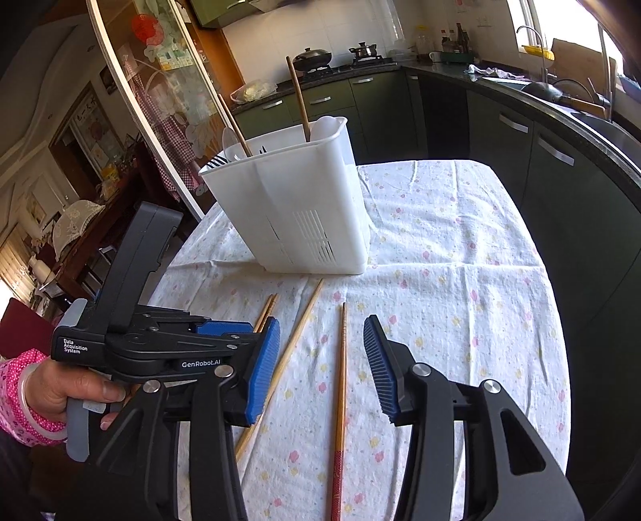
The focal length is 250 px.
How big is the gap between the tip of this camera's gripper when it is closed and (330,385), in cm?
9.9

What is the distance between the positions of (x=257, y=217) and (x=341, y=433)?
0.211m

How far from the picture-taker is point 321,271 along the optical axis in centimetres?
28.2

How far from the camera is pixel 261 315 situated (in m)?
0.269

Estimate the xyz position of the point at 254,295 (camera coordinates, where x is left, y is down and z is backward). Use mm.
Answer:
(79, 38, -297)

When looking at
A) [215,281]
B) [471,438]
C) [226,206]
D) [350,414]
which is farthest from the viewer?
[215,281]

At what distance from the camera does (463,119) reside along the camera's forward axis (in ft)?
2.445

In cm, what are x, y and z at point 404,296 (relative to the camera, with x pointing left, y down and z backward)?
(-8.5, 3.2, -23.5)

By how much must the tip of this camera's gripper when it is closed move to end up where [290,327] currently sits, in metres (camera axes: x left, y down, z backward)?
(0.030, 0.029, -0.123)

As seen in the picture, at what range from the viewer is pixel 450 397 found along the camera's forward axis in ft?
0.201

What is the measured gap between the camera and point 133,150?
5.842ft

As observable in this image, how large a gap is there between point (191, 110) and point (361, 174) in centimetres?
129.6

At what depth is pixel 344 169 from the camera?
0.596 ft

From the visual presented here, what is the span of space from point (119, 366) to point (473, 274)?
0.978ft

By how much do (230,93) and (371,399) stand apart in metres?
2.097

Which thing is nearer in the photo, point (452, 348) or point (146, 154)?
point (452, 348)

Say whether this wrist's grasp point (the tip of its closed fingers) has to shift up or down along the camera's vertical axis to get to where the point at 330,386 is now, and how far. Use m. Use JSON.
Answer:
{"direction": "down", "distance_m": 0.070}

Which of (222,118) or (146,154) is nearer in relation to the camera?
(146,154)

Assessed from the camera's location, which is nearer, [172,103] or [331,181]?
[331,181]

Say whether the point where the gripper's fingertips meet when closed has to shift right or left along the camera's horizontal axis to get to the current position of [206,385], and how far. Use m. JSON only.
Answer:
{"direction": "left", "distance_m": 0.038}

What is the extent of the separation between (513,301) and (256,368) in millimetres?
239

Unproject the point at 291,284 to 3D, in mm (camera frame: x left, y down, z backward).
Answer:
(32, 23, -288)

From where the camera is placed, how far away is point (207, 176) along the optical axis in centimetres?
20.3

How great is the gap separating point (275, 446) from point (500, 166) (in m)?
0.902

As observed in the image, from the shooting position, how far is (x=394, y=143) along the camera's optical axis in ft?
5.407

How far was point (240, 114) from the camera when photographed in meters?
1.498

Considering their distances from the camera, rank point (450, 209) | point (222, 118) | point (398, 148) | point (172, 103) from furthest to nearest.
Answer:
1. point (398, 148)
2. point (222, 118)
3. point (172, 103)
4. point (450, 209)
